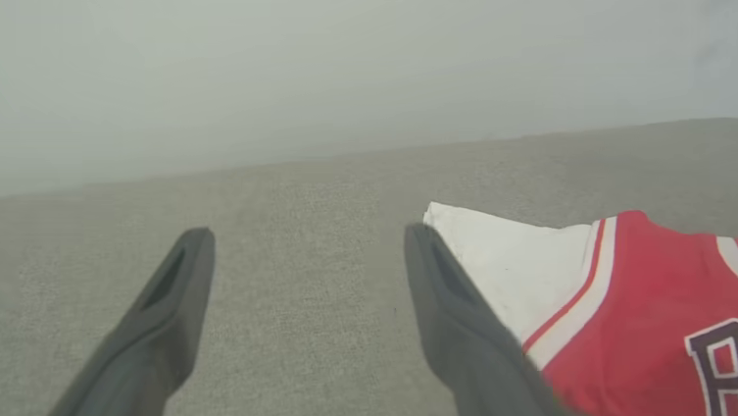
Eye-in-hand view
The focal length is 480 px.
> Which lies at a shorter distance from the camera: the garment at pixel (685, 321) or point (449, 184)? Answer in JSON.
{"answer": "garment at pixel (685, 321)"}
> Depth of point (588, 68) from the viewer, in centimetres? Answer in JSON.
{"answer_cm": 72.0}
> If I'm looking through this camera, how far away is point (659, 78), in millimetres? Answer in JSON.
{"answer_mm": 772}
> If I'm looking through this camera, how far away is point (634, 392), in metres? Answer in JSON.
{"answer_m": 0.240}
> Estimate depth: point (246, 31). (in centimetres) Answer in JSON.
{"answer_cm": 54.8}
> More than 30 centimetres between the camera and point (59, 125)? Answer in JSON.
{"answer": true}
